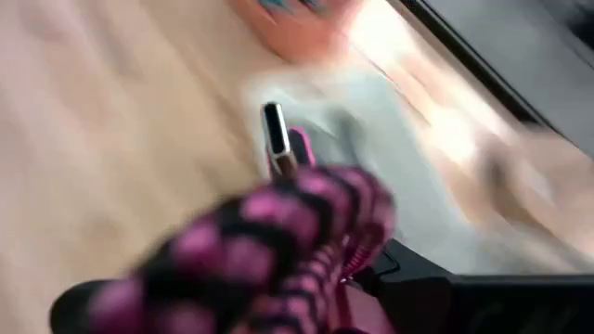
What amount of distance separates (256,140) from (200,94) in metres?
0.087

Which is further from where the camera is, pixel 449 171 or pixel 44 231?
pixel 449 171

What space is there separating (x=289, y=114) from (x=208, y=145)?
101mm

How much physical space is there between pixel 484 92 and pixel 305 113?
274mm

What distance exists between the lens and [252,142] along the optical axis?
0.338 m

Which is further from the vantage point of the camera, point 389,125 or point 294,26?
point 389,125

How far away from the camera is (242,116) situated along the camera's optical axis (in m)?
0.350

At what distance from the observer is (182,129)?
32.9 centimetres

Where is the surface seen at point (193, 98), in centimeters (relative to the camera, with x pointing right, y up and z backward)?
(-11.9, 7.7, -34.8)

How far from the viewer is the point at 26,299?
0.798 ft

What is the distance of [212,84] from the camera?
36.0 centimetres

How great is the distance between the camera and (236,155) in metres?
0.328

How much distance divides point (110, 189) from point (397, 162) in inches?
11.90

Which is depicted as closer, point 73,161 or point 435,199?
point 73,161

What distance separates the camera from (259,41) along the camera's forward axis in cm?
40.1

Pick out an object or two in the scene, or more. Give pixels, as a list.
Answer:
- metal USB plug (276, 131)
- pink braided cable (297, 233)

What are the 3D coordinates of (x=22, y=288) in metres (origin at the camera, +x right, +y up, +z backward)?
(-0.224, -0.100, -0.246)

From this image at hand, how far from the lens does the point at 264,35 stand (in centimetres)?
38.5
